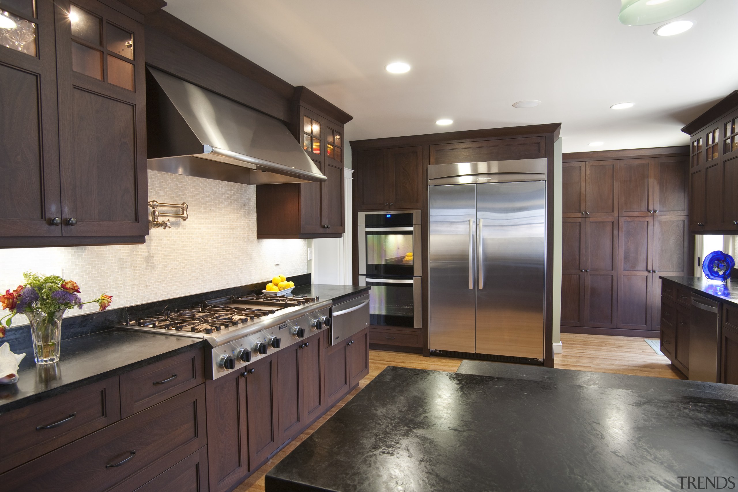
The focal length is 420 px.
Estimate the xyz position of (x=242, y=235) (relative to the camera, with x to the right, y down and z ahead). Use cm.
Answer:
(-98, -8, 324)

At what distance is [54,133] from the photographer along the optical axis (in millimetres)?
1620

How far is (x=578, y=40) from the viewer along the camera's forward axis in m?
2.42

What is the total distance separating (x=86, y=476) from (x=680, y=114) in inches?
200

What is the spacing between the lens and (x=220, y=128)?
2322mm

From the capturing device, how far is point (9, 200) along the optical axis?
148cm

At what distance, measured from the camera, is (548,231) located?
4.36 metres

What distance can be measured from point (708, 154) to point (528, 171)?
1651mm

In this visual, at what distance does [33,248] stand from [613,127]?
4980 millimetres

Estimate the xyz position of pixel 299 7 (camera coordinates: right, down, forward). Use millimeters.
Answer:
(-345, -1179, 2076)

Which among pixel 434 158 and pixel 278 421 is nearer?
pixel 278 421

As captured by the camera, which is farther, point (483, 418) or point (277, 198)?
point (277, 198)

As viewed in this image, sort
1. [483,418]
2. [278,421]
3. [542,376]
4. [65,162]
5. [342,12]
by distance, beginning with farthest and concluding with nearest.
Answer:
[278,421] → [342,12] → [65,162] → [542,376] → [483,418]

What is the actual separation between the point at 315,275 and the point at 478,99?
233 cm

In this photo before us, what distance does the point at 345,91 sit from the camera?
330 centimetres

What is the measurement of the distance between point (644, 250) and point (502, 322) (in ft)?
9.03

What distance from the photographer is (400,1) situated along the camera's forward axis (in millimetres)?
2021

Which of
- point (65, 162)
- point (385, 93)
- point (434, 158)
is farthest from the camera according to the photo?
point (434, 158)

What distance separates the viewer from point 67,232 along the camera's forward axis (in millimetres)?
1667

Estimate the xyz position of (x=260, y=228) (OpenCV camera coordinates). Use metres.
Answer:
(-0.88, -0.14, 3.39)

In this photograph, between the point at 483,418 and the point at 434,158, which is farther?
the point at 434,158

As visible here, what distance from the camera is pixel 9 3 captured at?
1.47 metres

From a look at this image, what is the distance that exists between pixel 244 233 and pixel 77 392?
6.34ft
